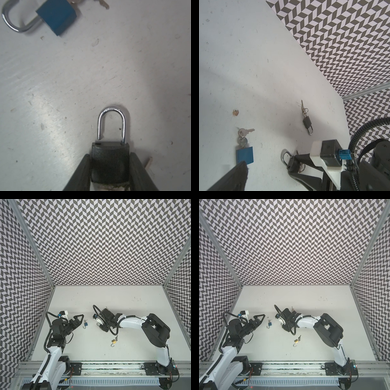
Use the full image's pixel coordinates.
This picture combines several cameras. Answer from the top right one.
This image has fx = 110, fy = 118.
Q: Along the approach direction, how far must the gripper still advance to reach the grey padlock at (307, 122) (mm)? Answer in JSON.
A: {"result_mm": 242}
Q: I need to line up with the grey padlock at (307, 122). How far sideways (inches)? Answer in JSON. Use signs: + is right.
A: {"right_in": 0.9}
